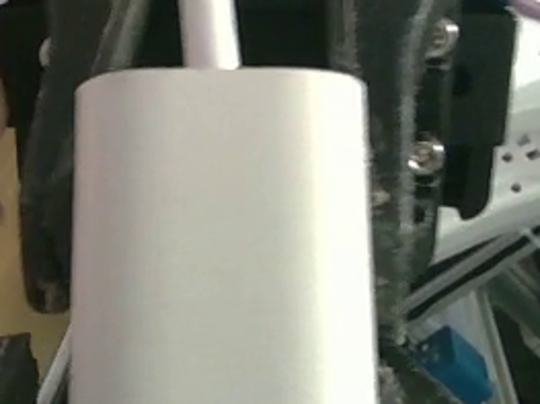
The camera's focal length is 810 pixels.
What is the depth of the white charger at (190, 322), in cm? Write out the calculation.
Real span ≈ 3.0 cm
Opposite edges: (72, 322), (374, 322)
Apparent span = 374 − 72 = 302 px
Depth = focal length × real span / apparent span = 810 × 3.0 / 302 = 8.0 cm
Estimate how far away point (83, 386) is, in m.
0.08
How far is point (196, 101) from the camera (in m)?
0.08
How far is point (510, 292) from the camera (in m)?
1.30
